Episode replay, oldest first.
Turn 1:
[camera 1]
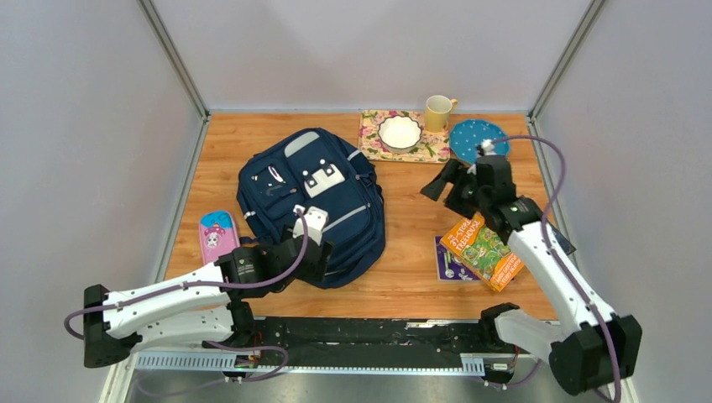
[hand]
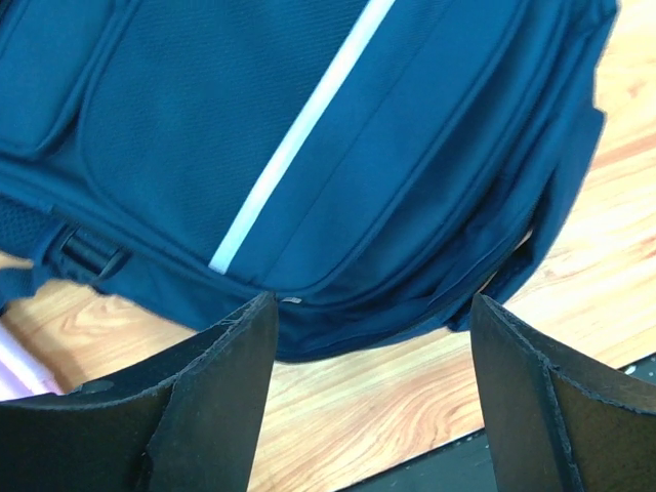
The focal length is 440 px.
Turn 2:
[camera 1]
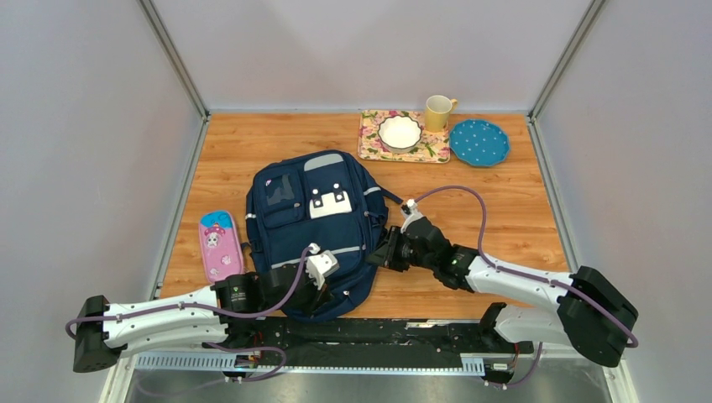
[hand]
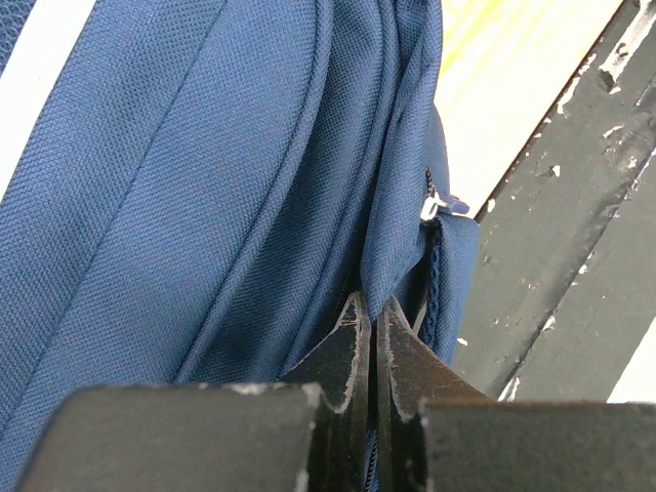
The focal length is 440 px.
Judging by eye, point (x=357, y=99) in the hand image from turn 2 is 12.4 cm from the camera.
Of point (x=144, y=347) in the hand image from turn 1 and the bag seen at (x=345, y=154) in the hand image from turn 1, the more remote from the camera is point (x=144, y=347) in the hand image from turn 1.
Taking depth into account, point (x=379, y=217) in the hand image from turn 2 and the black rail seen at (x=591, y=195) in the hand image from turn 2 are 16.8 cm apart.
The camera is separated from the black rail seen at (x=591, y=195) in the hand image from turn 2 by 22.8 cm.
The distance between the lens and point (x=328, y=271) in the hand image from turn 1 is 22.5 cm.
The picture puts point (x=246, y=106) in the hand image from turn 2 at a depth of 11.4 cm.
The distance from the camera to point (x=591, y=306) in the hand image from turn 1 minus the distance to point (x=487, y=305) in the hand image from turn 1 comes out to 13.9 cm.
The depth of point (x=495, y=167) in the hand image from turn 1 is 22.2 cm.
